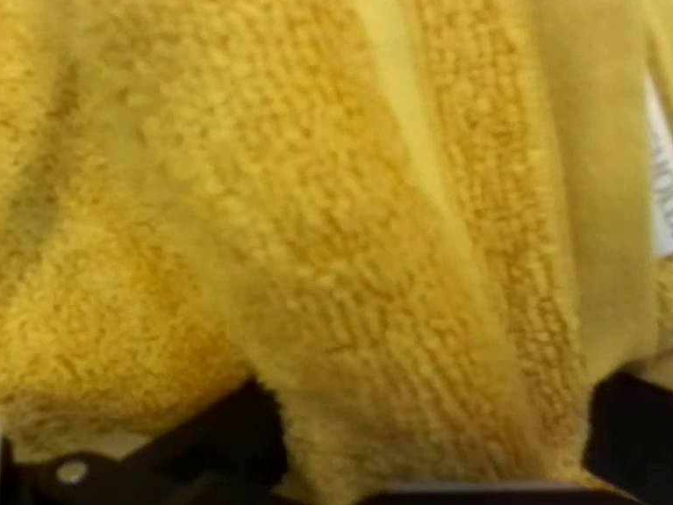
the spot at pixel (189, 345) z-depth	11.9 cm
nearer the camera, the spot at pixel (539, 402) or the spot at pixel (102, 486)	The spot at pixel (102, 486)
the spot at pixel (322, 355) z-depth	11.1 cm
camera range to the spot at pixel (518, 83)	11.1 cm
the spot at pixel (646, 140) z distance from camera	12.3 cm
distance camera to the spot at pixel (611, 22)	11.8 cm
